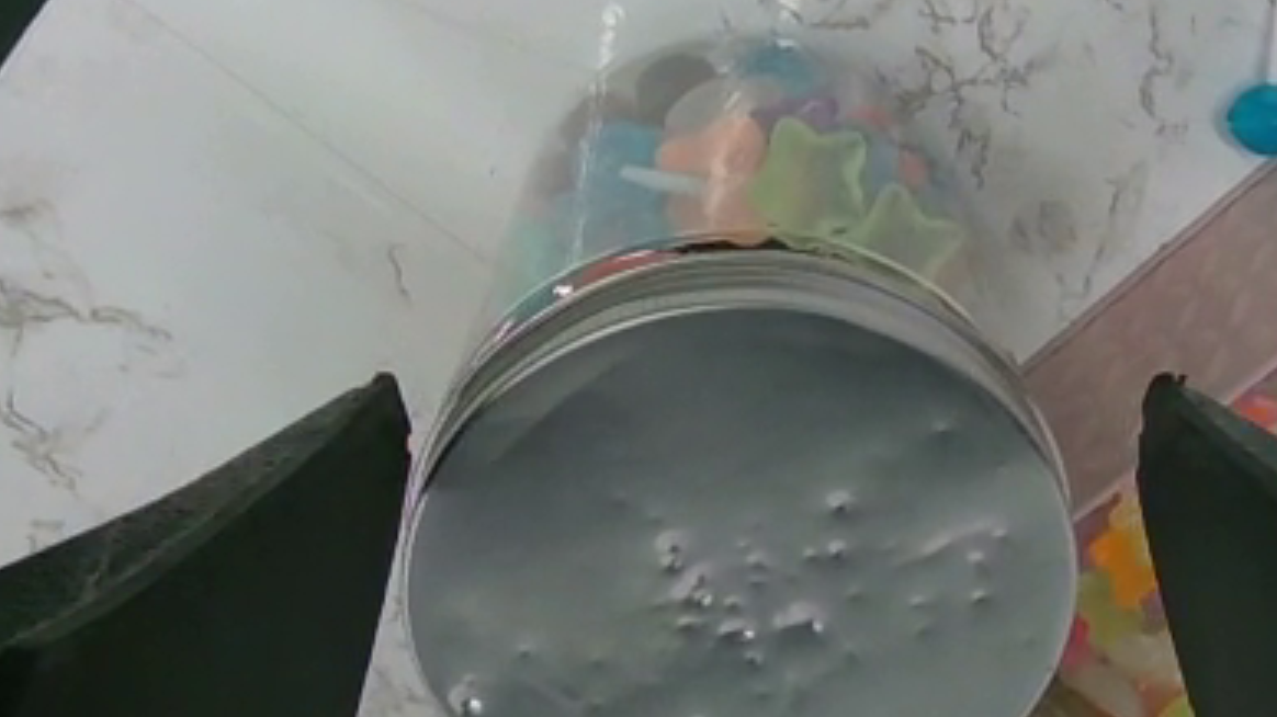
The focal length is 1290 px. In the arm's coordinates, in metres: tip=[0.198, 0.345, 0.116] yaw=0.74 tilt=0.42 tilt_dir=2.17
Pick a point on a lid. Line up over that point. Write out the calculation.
Lid: pixel (738, 577)
Where the gripper would land: (768, 411)
Gap right in the image ≈ -0.004 m
Gap up in the image ≈ -0.024 m
Image right, in the arm's axes = (cos(yaw), sin(yaw)) = (cos(0.74), sin(0.74)) = (0.738, 0.674)
Image up, in the arm's axes = (-sin(yaw), cos(yaw)) = (-0.674, 0.738)
Move = gap right × image right + gap up × image up = -0.004 × (0.738, 0.674) + (-0.024) × (-0.674, 0.738) = (0.013, -0.020) m
New position = tip + move = (0.198, 0.345) + (0.013, -0.020) = (0.211, 0.325) m
Length of the move = √(0.013² + (-0.020)²) = 0.024 m
Lined up already (within 0.02 m)? 0.024 ≥ 0.02, so no
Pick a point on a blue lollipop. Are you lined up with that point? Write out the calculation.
Blue lollipop: pixel (1272, 120)
Where the gripper would land: (768, 411)
Gap right in the image ≈ 0.098 m
Gap up in the image ≈ 0.001 m
Image right, in the arm's axes = (cos(yaw), sin(yaw)) = (cos(0.74), sin(0.74)) = (0.738, 0.674)
Image up, in the arm's axes = (-sin(yaw), cos(yaw)) = (-0.674, 0.738)
Move = gap right × image right + gap up × image up = 0.098 × (0.738, 0.674) + 0.001 × (-0.674, 0.738) = (0.072, 0.067) m
New position = tip + move = (0.198, 0.345) + (0.072, 0.067) = (0.270, 0.412) m
Length of the move = √(0.072² + 0.067²) = 0.098 m
Lined up (within 0.02 m)? 0.098 ≥ 0.02, so no
